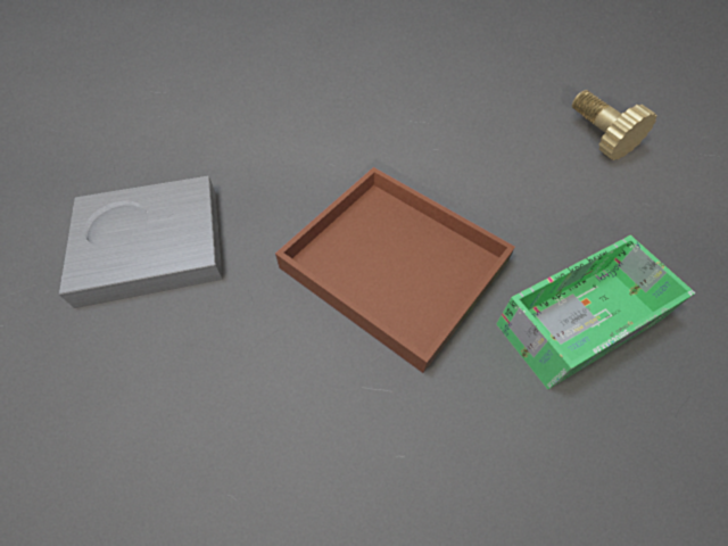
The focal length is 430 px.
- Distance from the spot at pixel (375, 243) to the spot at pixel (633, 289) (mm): 155
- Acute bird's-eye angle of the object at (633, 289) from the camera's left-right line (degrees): 29
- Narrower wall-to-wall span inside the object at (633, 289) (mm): 38
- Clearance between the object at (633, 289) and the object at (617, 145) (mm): 92
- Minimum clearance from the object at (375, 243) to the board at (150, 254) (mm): 34
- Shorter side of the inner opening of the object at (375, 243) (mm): 87
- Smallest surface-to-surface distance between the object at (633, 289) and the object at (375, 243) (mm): 16
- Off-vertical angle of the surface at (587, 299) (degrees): 90
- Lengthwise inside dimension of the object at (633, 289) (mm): 81
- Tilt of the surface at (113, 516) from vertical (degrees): 90
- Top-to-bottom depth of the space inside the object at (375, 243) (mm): 12
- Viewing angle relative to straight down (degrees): 34
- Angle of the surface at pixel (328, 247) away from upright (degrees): 90
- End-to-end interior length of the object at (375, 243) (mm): 101
